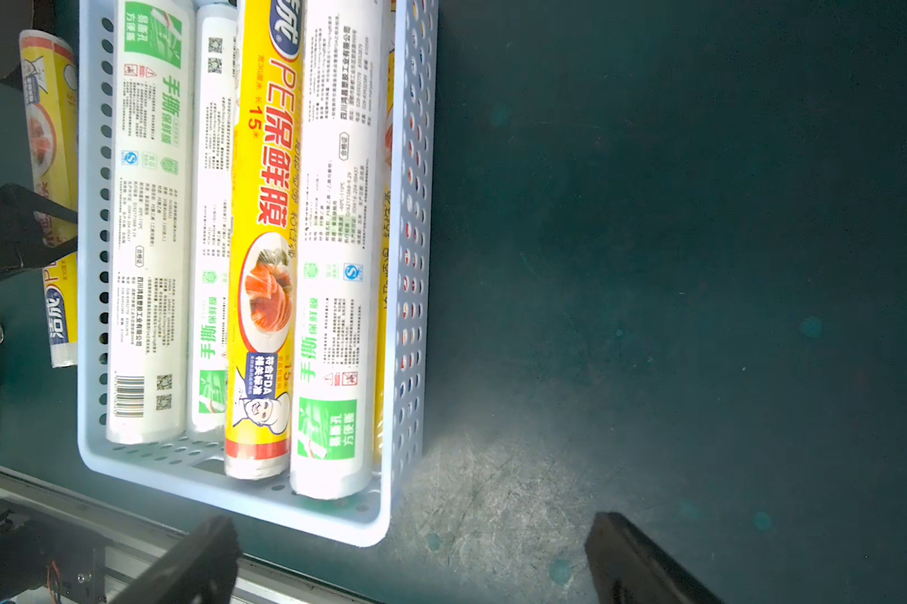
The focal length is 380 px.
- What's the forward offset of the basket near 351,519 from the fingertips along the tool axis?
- 7.7 cm
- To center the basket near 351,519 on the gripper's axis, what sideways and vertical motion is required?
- left 2.8 cm; down 9.0 cm
